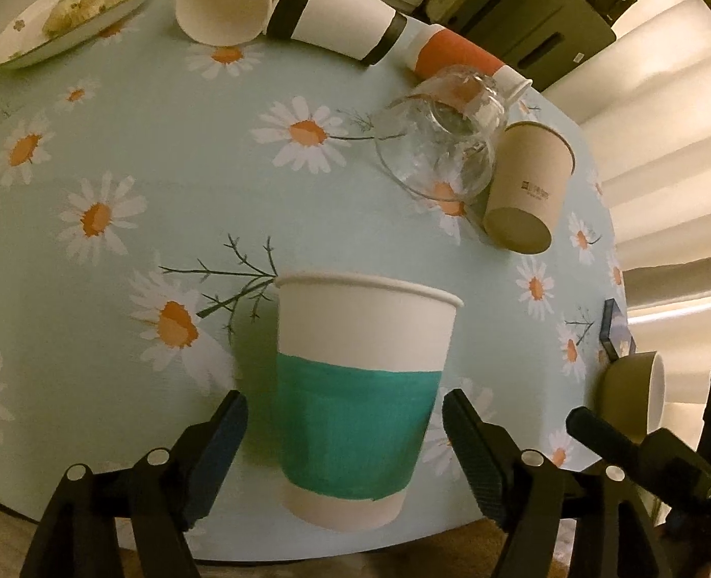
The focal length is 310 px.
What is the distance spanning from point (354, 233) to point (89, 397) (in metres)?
0.165

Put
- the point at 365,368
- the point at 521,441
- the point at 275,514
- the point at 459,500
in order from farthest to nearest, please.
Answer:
the point at 521,441, the point at 459,500, the point at 275,514, the point at 365,368

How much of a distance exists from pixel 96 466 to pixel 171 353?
0.075 meters

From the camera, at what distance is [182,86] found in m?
0.151

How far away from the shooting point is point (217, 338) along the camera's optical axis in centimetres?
13.5

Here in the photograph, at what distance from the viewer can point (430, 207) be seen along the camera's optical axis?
0.652ft

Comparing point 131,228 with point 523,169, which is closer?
point 131,228

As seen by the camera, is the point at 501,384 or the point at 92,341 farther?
the point at 501,384

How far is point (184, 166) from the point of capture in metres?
0.144

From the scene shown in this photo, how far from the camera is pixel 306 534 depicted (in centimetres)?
12.6

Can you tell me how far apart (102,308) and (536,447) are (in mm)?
303

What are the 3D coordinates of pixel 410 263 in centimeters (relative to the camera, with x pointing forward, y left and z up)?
(18.3, -3.2, 1.5)

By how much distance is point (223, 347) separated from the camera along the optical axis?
0.444 ft

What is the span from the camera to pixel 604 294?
11.26 inches

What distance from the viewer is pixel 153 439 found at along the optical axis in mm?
112

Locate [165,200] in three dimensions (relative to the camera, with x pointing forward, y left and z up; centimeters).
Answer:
(13.7, 9.7, 4.8)

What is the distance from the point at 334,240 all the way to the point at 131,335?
4.53 inches

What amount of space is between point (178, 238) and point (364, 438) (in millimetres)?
125

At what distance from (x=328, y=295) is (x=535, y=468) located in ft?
0.255

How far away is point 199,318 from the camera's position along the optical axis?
0.438ft

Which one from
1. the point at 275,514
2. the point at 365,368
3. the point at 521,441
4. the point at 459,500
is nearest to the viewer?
the point at 365,368

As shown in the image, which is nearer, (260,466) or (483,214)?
(260,466)

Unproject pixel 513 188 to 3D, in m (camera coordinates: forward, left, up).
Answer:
(0.182, -0.104, 0.068)
